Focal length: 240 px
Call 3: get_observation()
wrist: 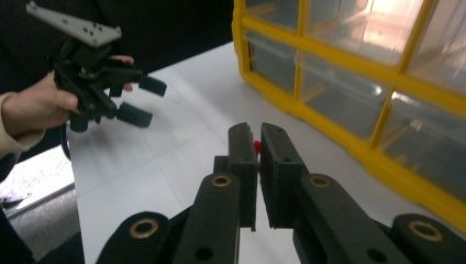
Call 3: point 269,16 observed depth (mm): 323
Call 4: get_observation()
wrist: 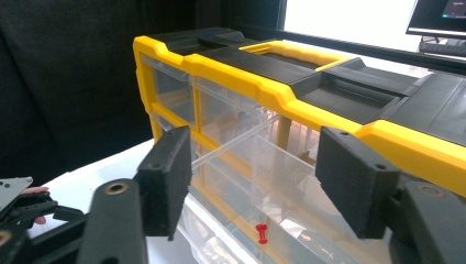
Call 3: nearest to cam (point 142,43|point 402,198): point 402,198
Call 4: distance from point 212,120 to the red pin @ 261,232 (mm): 139
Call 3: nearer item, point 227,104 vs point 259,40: point 259,40
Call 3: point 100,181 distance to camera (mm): 319
